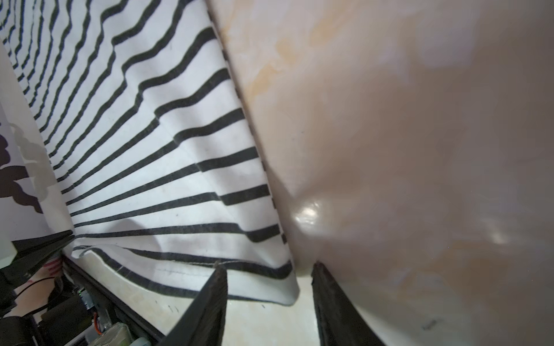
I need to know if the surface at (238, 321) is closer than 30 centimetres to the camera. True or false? True
